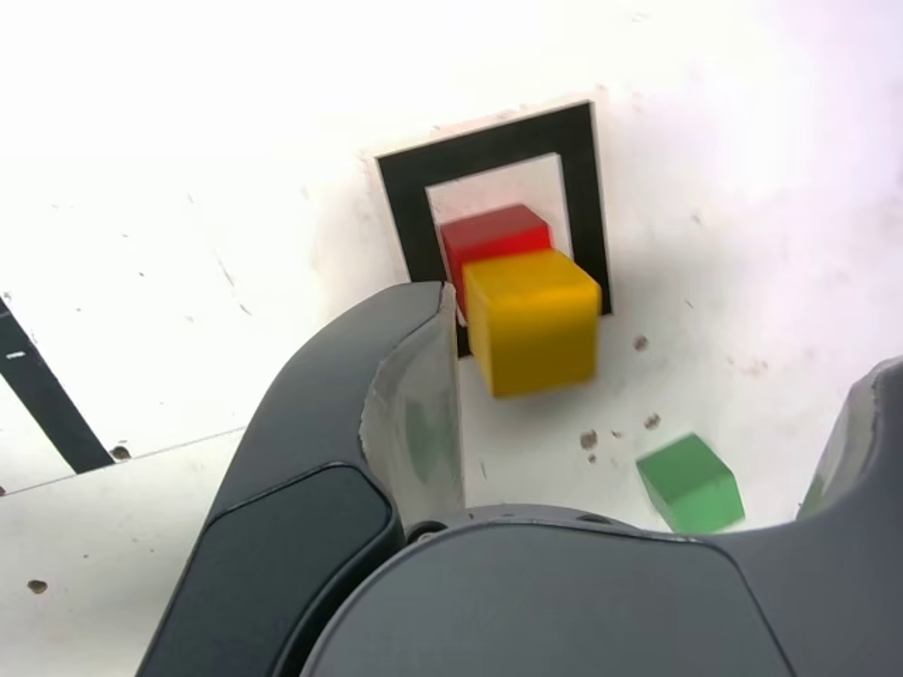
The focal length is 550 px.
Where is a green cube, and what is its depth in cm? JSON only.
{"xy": [692, 485], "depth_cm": 30.6}
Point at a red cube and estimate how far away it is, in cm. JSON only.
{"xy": [505, 232], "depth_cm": 22.4}
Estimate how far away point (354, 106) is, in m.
0.23
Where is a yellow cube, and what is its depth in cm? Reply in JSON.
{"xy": [534, 303], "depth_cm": 18.7}
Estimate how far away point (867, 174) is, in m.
0.28
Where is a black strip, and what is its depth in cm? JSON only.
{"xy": [26, 373], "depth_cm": 24.9}
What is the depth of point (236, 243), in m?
0.24
